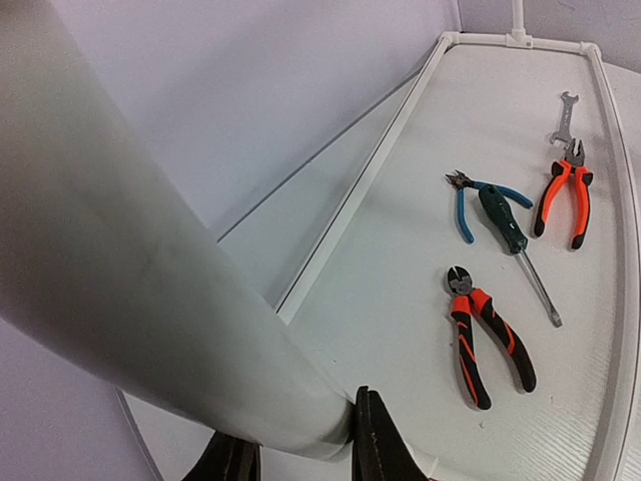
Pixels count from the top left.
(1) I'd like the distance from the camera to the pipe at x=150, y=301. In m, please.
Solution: 0.046 metres
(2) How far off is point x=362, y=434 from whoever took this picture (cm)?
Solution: 7.6 centimetres
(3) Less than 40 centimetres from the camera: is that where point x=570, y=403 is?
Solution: yes
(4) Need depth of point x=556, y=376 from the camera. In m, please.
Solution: 0.251 metres
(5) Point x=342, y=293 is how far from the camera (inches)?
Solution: 15.8 inches
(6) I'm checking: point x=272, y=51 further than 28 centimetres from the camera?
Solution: yes
